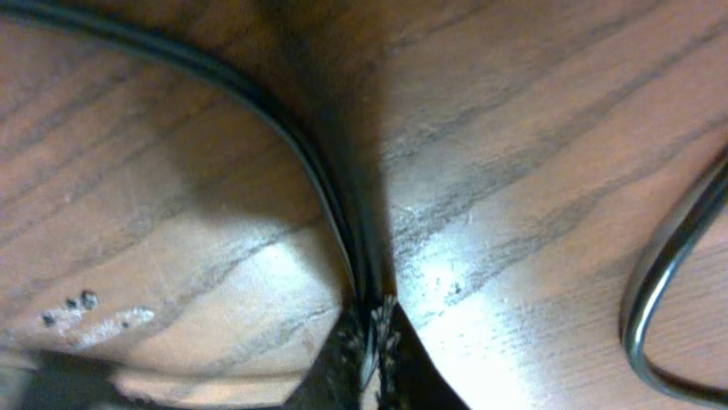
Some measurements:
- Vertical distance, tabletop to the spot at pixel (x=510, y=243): 0 millimetres
